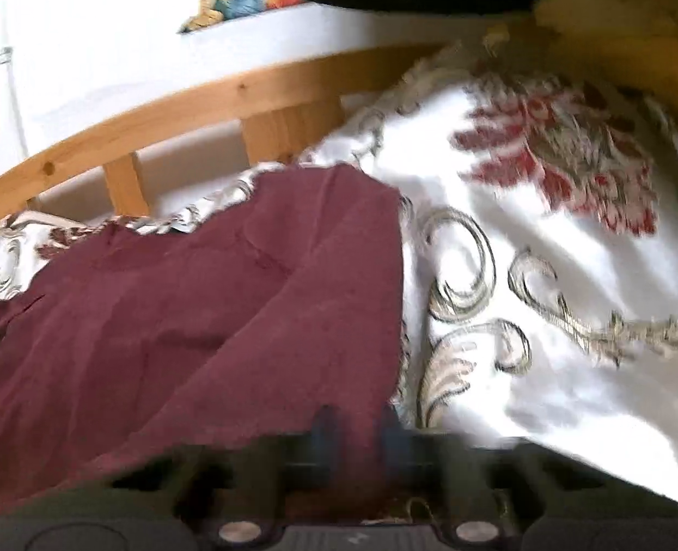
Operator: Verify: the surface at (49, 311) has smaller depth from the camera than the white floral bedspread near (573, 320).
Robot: Nope
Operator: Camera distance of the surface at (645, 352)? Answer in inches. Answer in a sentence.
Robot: The distance between the lens and the surface at (645, 352) is 5.4 inches.
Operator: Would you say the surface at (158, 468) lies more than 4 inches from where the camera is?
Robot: Nope
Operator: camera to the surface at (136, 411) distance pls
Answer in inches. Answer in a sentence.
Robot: Looking through the camera, the surface at (136, 411) is about 8.1 inches away.
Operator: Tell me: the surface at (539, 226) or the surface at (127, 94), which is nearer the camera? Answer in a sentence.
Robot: When the surface at (539, 226) and the surface at (127, 94) are compared by distance to the camera, the closer is the surface at (539, 226).
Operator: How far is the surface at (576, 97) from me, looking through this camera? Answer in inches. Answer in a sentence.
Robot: The camera is separated from the surface at (576, 97) by 9.8 inches.
